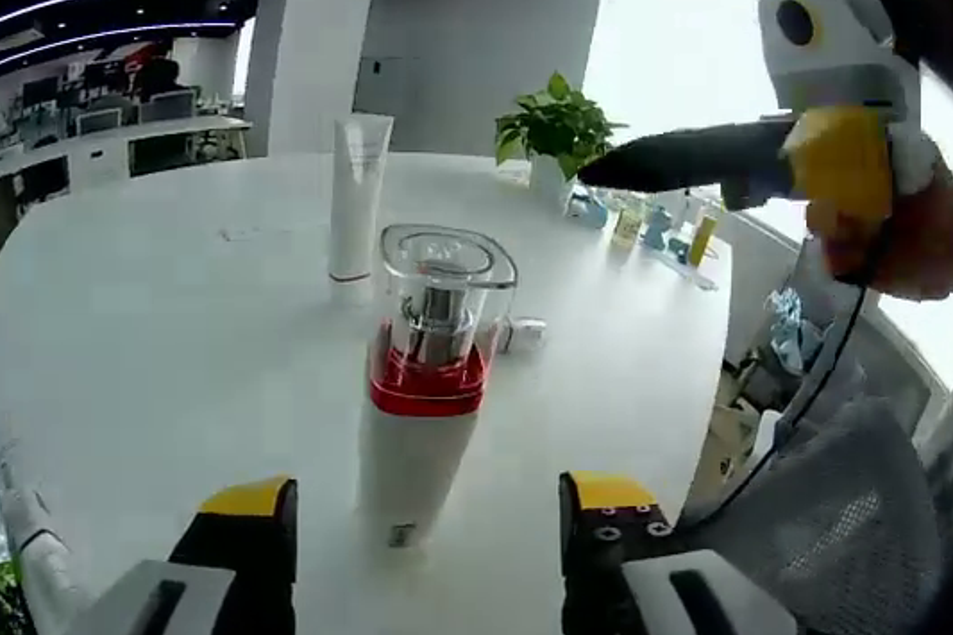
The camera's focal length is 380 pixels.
Question: Estimate the tall white tube at (363, 133)'s real width, not how big it looks in the image.
1. 4.0 cm
2. 6.5 cm
3. 10.6 cm
4. 2.5 cm
Answer: 1

Question: Which sits further from the lens, the potted plant at (558, 131) or the tall white tube at (363, 133)?
1. the tall white tube
2. the potted plant
Answer: 2

Question: What is the distance between the tall white tube at (363, 133) and the potted plant at (558, 131), measured point to point?
1. 82.4 cm
2. 324.3 cm
3. 163.5 cm
Answer: 1

